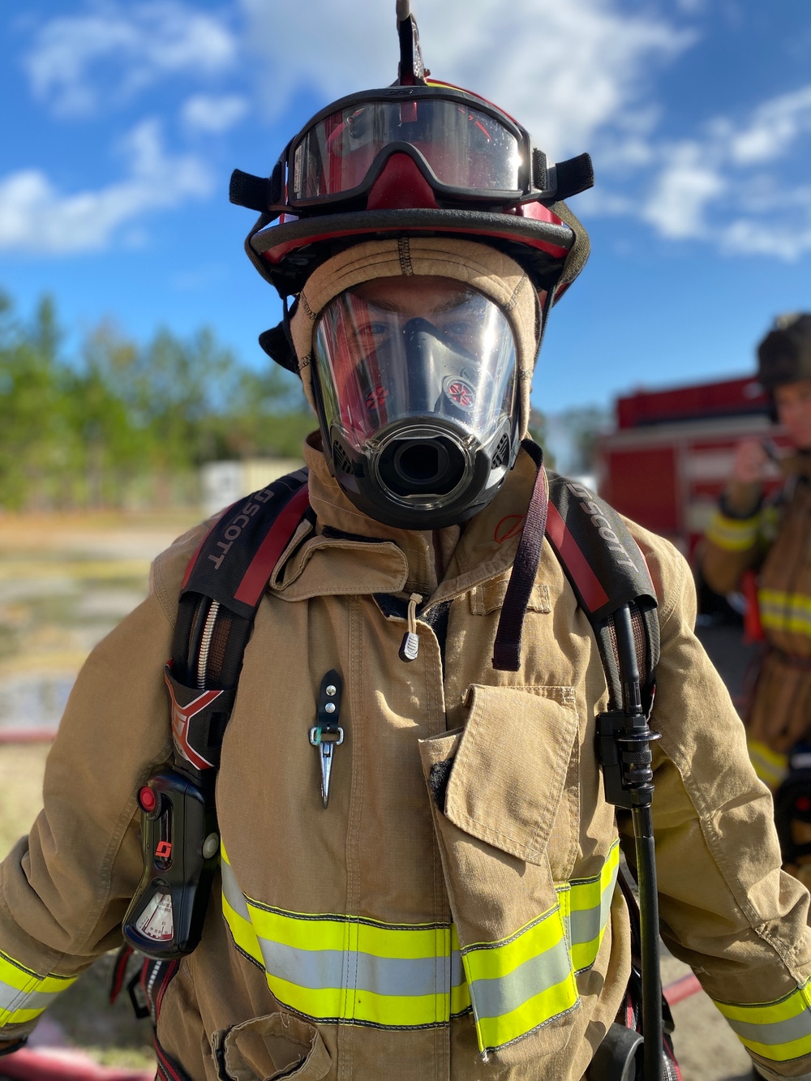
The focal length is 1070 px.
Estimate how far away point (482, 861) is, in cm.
81.7
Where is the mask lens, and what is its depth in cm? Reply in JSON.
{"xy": [412, 126], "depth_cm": 93.5}
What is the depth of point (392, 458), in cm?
87.6
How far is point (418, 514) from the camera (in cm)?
87.7
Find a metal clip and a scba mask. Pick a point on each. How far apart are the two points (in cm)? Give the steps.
Metal clip: pixel (328, 727), depth ≈ 85.0 cm
Scba mask: pixel (417, 398), depth ≈ 88.0 cm
Offset across the image ≈ 27.6 cm
Depth offset = 88.0 - 85.0 = 3.0 cm
Distance = √(offset across the image² + depth offset²) = √(27.6² + 3.0²) = 27.8 cm
